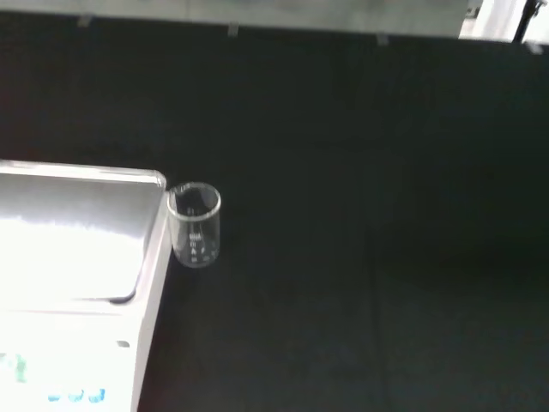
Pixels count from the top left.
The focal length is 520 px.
Give a pixel on a scale, and its distance along the optical axis in millimetres.
<77, 283>, 447 mm

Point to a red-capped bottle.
I can't see the red-capped bottle here.

